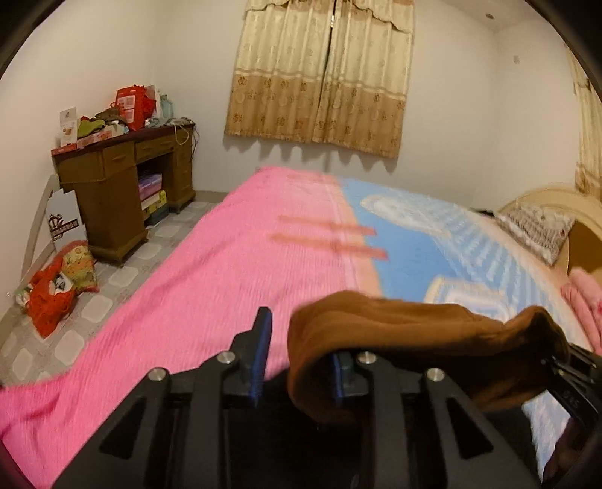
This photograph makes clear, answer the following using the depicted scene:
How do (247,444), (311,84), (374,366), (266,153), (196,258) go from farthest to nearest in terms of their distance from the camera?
(266,153), (311,84), (196,258), (247,444), (374,366)

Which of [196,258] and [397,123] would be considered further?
[397,123]

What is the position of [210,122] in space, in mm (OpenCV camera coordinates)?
(-691, -1094, 1571)

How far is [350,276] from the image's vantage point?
1.218ft

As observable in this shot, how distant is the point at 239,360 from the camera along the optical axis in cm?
7.7

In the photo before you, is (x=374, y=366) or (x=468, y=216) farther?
(x=468, y=216)

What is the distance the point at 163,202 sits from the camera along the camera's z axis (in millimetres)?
1512

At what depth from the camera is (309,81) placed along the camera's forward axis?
4.361 ft

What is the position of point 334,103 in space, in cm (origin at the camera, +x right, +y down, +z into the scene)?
(29.1, -111.5, 139.6)

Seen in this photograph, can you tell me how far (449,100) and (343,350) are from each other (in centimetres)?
214.3

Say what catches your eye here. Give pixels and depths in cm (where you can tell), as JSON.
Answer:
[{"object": "pink blanket", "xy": [210, 286], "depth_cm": 30.9}, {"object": "brown ribbed garment", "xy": [413, 331], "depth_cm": 8.5}, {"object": "cluttered wooden desk", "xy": [124, 180], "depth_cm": 97.2}, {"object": "pillow", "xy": [538, 229]}]

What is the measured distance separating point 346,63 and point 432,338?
1879mm

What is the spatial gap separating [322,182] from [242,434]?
0.84 metres

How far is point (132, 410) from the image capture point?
1.79 inches

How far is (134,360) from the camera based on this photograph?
18.8cm

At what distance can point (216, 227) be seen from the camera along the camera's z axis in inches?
18.13

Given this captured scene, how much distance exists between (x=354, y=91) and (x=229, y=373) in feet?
6.04

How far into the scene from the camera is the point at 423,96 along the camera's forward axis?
4.176ft
